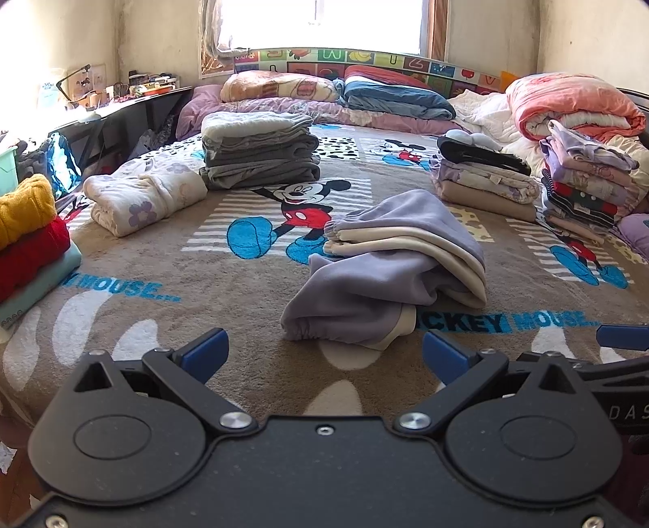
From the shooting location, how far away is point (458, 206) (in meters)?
0.597

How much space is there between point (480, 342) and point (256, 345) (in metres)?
0.246

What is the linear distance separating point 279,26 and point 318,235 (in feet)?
5.640

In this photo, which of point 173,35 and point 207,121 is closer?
point 207,121

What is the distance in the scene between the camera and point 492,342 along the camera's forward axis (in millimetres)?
302

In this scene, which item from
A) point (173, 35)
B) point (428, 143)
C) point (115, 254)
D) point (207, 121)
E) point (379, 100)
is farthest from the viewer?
point (173, 35)

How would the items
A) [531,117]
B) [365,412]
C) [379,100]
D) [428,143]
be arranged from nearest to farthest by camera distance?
[365,412] → [531,117] → [428,143] → [379,100]

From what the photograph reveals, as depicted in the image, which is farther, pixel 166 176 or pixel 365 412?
pixel 166 176

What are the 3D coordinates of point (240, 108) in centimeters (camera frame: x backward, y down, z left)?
(-129.8, -74.6, 41.5)

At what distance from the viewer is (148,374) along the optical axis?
0.259 feet

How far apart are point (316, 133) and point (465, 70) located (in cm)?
121.4

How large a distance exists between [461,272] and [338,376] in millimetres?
179

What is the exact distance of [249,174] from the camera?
1.984 feet

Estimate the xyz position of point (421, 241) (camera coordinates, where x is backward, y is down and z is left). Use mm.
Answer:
(-322, -23, -105)

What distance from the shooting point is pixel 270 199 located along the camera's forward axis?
0.573 meters

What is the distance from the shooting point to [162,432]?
50 mm

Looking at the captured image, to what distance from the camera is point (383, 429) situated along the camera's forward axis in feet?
0.187

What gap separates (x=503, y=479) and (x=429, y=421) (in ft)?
0.077

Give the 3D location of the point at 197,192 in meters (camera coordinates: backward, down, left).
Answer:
(-0.545, -0.136, 0.251)

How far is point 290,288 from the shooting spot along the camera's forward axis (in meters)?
0.362

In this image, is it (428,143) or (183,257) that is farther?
(428,143)

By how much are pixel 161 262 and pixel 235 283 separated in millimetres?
130

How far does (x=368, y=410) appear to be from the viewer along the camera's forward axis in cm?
24.2
